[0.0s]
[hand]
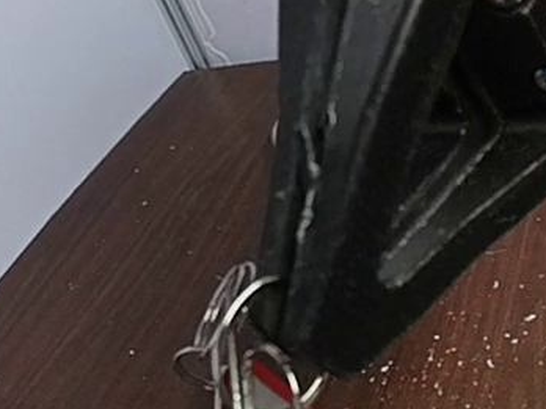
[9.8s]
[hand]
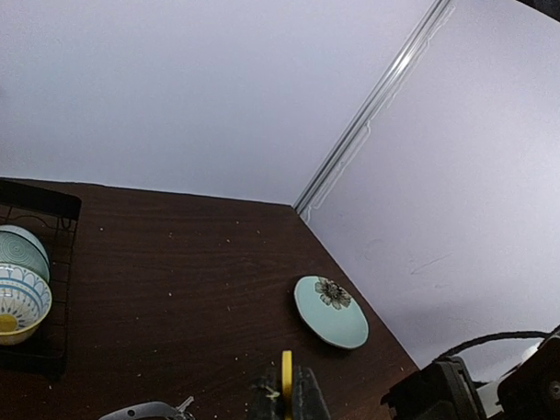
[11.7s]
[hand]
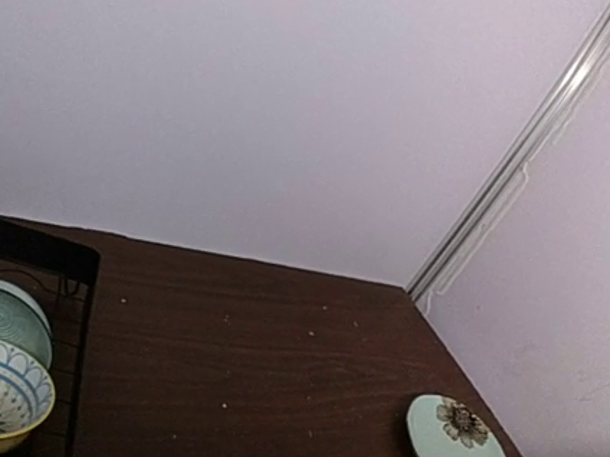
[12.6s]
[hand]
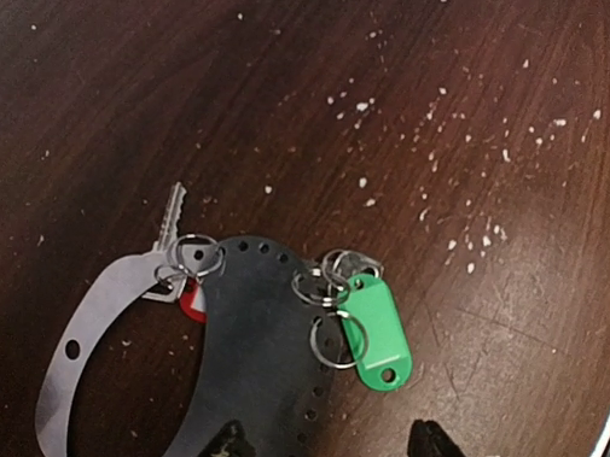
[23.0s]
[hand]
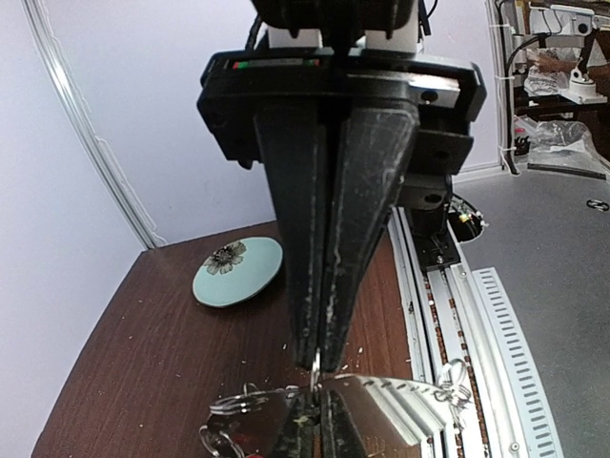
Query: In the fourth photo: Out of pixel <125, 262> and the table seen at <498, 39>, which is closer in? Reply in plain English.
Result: Looks like pixel <125, 262>.
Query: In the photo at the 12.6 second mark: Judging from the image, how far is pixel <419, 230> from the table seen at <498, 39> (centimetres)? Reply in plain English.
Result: Around 13.4cm, point to point.
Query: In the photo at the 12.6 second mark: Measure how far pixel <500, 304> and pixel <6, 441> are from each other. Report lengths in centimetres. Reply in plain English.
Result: Just about 24.6cm.
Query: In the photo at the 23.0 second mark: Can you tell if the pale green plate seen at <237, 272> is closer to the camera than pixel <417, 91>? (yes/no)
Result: No
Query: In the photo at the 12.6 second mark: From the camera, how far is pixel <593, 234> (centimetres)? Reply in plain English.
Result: The depth is 17.1cm.
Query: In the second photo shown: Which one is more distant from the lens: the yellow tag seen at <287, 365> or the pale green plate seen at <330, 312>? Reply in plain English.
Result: The pale green plate is more distant.
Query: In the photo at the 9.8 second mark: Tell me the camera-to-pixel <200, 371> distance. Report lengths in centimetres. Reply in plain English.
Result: Maybe 39.4cm.
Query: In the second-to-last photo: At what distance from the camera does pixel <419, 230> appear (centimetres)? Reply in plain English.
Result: Around 17.2cm.
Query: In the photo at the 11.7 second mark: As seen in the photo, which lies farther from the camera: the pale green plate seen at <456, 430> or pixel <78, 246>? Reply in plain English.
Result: The pale green plate seen at <456, 430> is farther.
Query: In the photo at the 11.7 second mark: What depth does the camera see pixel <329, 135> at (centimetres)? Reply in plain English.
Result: Its depth is about 72.2cm.
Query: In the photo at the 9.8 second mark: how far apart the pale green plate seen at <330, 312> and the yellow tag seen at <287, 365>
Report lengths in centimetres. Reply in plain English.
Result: I get 60.8cm.
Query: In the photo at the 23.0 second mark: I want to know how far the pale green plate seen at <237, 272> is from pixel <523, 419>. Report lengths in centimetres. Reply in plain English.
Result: The distance is about 55.3cm.
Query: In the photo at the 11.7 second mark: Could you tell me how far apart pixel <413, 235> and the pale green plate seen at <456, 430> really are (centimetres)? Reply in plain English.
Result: I'd say 39.7cm.
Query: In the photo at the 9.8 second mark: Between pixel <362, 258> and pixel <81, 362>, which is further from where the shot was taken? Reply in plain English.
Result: Pixel <362, 258>, it's more distant.
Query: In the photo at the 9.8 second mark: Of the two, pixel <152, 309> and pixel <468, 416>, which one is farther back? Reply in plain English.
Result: It would be pixel <152, 309>.
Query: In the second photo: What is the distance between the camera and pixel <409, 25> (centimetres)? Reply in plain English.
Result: It's roughly 73.5cm from the lens.
